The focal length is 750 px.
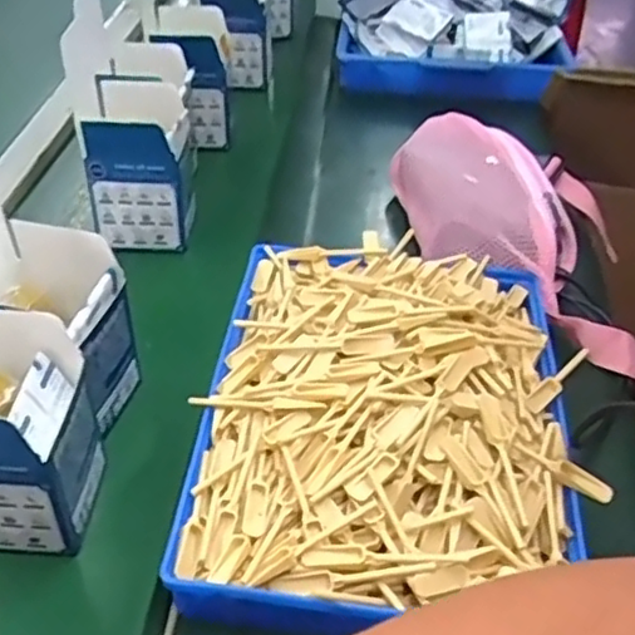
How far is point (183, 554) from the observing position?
1.317ft

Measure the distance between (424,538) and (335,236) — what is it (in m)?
0.381

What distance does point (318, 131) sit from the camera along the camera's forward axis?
0.881 metres

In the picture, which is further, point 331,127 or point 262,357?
point 331,127

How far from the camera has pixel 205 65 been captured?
2.609 feet

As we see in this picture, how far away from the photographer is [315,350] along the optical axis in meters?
0.506

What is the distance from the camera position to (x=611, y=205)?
1.076 meters

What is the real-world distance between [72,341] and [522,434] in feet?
0.922

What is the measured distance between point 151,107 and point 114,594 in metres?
0.425

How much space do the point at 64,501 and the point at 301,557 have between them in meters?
0.142

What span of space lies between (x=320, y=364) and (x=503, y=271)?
198 mm

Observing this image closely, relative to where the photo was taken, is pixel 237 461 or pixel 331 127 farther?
pixel 331 127

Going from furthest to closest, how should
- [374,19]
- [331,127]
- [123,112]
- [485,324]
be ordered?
[374,19] > [331,127] > [123,112] > [485,324]

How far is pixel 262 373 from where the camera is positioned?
0.504m

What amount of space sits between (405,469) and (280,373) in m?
0.106

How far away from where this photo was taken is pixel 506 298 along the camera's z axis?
0.596 meters

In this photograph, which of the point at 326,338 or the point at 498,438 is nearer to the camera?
the point at 498,438

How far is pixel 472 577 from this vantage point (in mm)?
398

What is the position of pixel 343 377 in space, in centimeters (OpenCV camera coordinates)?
(1.7, 3.9, 48.6)

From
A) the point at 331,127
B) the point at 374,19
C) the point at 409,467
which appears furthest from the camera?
the point at 374,19

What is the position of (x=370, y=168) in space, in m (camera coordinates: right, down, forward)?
(0.059, -0.164, 0.859)

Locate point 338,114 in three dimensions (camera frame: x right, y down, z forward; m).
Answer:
(0.024, -0.239, 0.922)

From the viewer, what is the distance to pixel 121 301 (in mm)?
512
